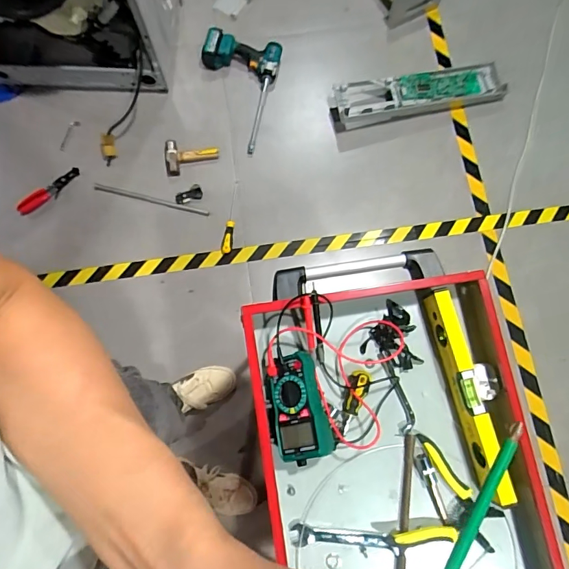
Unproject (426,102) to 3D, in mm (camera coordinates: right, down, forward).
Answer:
(455, -587, 1380)

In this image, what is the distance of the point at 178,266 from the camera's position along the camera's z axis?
4.373ft

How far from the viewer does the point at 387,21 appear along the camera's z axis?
1.499 metres

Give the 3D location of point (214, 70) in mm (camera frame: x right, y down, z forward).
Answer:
(-238, -722, 1451)

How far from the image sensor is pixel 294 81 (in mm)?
1416

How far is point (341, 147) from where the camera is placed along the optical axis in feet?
4.615

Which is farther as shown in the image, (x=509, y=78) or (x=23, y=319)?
(x=509, y=78)

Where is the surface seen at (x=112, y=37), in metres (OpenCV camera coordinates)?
(-0.537, -0.771, 1.338)

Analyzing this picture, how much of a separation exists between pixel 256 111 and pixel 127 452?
132.6cm

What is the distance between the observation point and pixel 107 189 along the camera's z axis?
1364 mm

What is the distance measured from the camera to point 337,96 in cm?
137.6

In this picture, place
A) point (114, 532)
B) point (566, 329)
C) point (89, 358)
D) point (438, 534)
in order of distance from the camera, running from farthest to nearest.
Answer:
1. point (566, 329)
2. point (438, 534)
3. point (89, 358)
4. point (114, 532)

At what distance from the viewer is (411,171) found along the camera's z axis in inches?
54.21

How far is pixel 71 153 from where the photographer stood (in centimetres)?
136.2

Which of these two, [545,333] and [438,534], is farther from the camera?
[545,333]

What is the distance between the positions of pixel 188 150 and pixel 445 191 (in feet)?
2.746

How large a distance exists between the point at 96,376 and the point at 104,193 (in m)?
1.233

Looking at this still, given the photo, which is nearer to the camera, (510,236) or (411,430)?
(411,430)

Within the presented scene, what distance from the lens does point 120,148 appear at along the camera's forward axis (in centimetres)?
136.3

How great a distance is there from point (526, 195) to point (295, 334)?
3.641 ft

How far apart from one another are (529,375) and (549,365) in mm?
65

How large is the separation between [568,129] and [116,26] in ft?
4.735

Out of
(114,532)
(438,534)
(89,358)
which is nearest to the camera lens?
(114,532)
